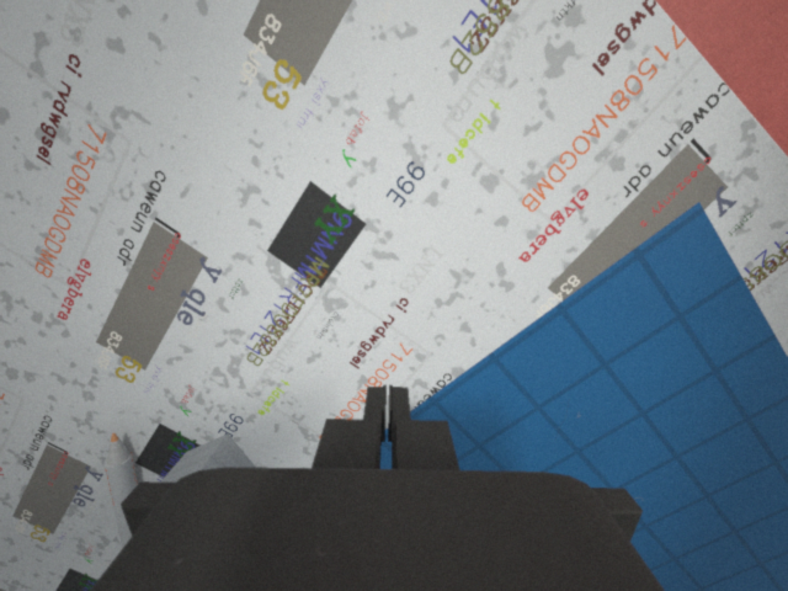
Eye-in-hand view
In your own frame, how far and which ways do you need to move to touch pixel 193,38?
Left by 7.9 cm, up by 13.7 cm, forward by 5.0 cm.
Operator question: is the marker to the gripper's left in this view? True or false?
True.
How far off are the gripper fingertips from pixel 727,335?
Around 18.3 cm.
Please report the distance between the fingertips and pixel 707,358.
Around 17.8 cm.
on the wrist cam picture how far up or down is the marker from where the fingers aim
Down by 9.1 cm.
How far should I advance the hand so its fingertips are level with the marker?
Around 4.0 cm.
